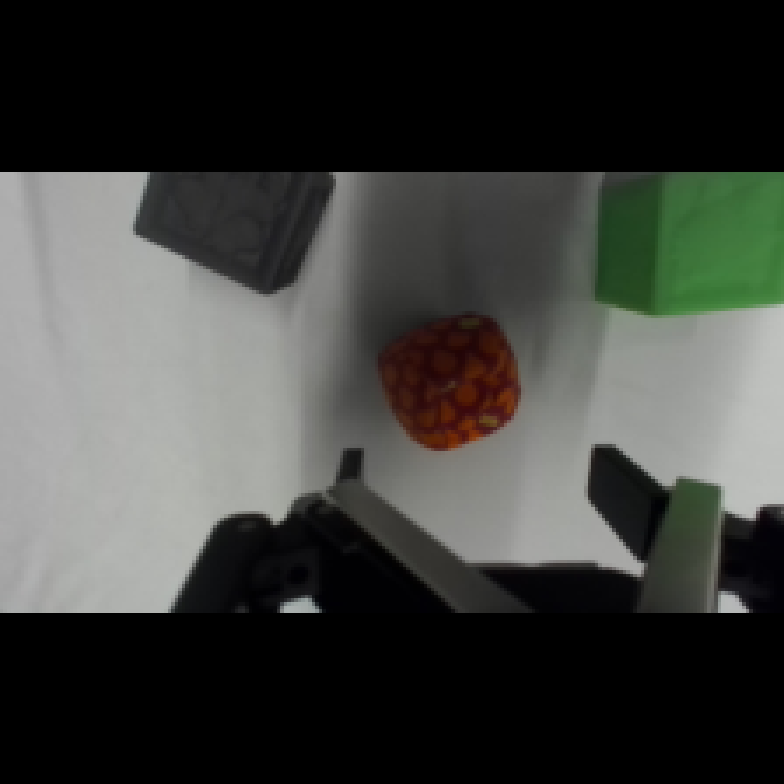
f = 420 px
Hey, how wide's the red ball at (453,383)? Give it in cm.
6.3 centimetres

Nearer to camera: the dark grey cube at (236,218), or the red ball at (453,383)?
the dark grey cube

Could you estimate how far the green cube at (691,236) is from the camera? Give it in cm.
17.0 centimetres

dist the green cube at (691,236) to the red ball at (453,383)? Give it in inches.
4.4 inches

